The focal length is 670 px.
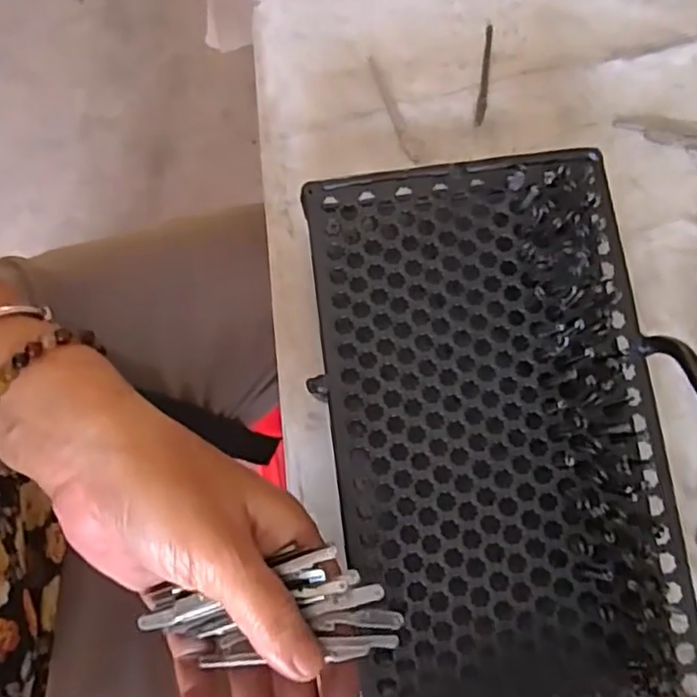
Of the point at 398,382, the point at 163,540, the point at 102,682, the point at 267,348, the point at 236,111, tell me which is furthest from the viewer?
the point at 236,111

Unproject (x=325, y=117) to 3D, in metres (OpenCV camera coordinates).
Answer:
(-0.014, -0.136, 0.391)

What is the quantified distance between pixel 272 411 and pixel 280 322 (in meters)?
0.129

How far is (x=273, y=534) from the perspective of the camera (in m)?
0.257

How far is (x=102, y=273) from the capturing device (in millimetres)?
478

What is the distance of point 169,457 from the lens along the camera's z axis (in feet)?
0.780

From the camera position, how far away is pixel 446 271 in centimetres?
30.9

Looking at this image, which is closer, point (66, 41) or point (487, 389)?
point (487, 389)

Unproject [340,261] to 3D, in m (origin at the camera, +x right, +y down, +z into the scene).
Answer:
(-0.004, -0.040, 0.309)

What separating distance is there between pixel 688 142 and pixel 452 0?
0.536 ft

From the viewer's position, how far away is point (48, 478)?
248 millimetres

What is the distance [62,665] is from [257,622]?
20.7 centimetres

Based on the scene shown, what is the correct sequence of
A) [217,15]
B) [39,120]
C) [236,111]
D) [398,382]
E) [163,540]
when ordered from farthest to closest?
[39,120] > [236,111] > [217,15] > [398,382] > [163,540]

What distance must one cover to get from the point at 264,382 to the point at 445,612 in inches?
9.68

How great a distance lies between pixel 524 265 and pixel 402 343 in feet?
0.223

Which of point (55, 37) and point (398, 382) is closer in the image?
point (398, 382)

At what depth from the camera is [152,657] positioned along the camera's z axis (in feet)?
1.303

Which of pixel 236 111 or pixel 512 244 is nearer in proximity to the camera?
pixel 512 244

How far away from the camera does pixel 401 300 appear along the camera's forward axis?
307 millimetres

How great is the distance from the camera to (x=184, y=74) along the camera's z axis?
108.1cm

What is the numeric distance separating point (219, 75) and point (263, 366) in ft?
2.341

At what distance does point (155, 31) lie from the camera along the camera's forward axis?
1095 mm

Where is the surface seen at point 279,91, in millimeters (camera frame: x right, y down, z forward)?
(-41, -151, 391)
